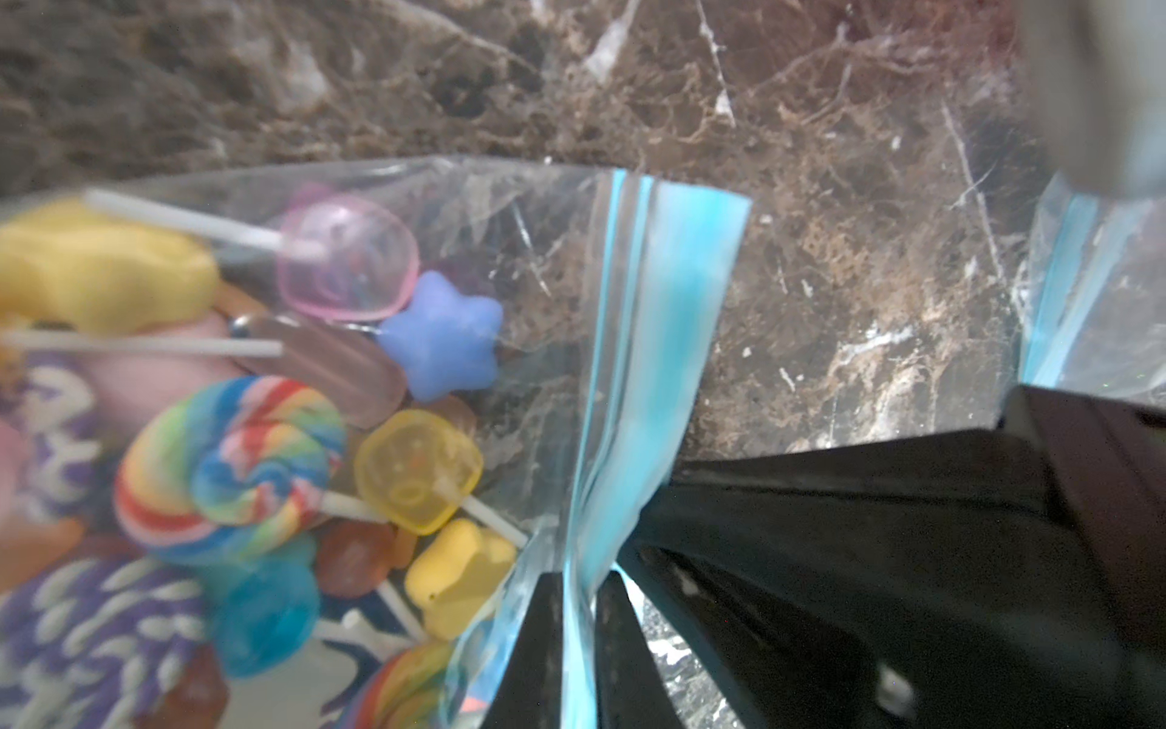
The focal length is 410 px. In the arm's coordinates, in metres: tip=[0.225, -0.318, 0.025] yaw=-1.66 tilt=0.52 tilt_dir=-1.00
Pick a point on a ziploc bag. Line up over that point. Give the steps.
Ziploc bag: at (382, 302)
Where the gripper would land: (571, 586)
Error right in the image ~ -0.037 m
Error up in the image ~ 0.064 m
Image right, in the arm's axes = (cos(yaw), sin(yaw)) = (cos(-1.66), sin(-1.66)) = (-0.089, -0.996)
Image up, in the arm's axes = (-sin(yaw), cos(yaw)) = (0.996, -0.089)
Move = error right * image right + error up * image up = -0.037 * (-0.089, -0.996) + 0.064 * (0.996, -0.089) = (0.067, 0.031) m
New position = tip + move = (0.225, -0.318) + (0.067, 0.031) = (0.292, -0.287) m
Length of the move = sqrt(0.067**2 + 0.031**2) = 0.074 m
Already lined up (within 0.02 m)? 0.074 >= 0.02, so no
